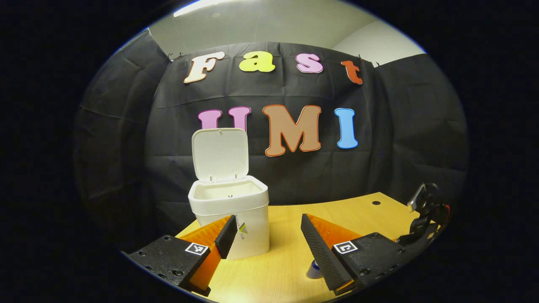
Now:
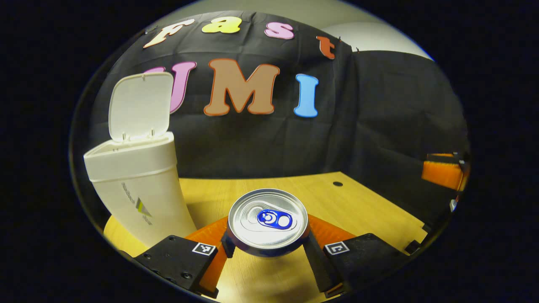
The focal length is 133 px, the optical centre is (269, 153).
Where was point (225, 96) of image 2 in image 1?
[281, 139]
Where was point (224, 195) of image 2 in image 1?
[284, 218]
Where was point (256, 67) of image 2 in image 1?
[302, 109]
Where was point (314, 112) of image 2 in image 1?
[355, 143]
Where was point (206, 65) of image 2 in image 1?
[260, 111]
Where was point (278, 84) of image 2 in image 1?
[321, 122]
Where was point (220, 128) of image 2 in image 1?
[279, 165]
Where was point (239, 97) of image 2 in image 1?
[292, 139]
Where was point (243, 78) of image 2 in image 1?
[293, 121]
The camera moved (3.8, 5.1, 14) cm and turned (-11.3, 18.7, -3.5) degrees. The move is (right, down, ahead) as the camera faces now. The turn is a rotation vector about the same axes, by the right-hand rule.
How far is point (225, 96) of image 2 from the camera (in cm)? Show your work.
Match in image 1: (281, 139)
Lens distortion: too large to triangulate
Depth by eye ≈ 49.3 cm
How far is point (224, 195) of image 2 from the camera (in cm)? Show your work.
Match in image 1: (284, 218)
Lens distortion: too large to triangulate
Depth by eye ≈ 43.7 cm
